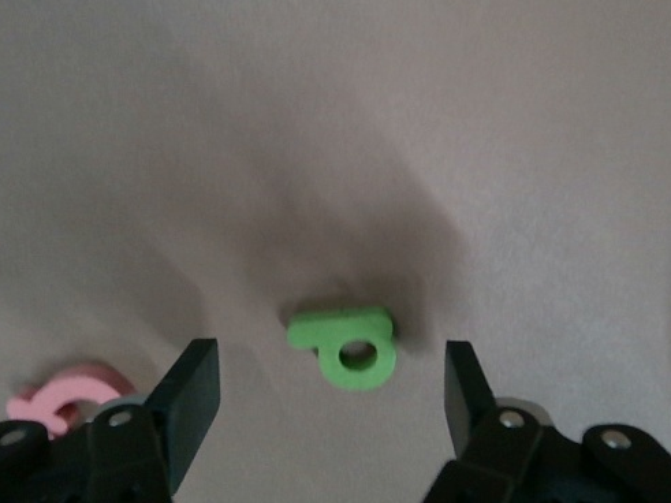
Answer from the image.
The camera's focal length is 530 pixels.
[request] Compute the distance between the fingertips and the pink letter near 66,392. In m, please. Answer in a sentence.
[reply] The distance from the fingertips to the pink letter near 66,392 is 0.080 meters.
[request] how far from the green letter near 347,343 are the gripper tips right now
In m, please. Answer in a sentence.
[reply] Measured from the fingertips, the green letter near 347,343 is 0.013 meters away.
